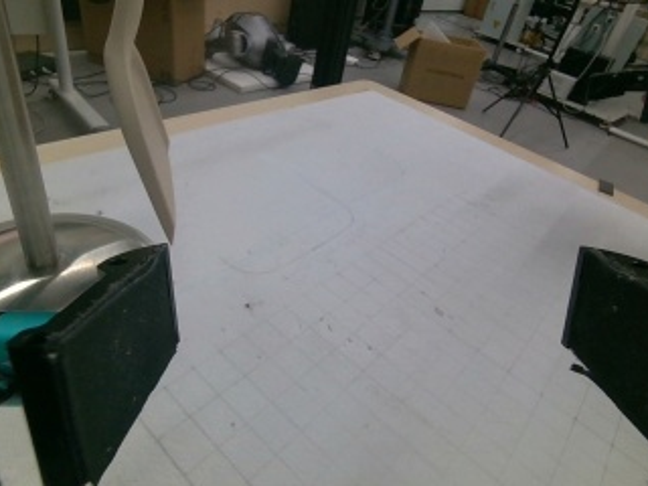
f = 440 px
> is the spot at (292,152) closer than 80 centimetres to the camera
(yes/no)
Yes.
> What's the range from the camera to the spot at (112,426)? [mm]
66 millimetres.
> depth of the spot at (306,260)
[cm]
37.2 centimetres.
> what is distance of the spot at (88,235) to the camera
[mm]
329 millimetres.
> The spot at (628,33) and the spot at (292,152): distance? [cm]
370.3 centimetres.
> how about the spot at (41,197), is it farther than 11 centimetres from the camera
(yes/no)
Yes.
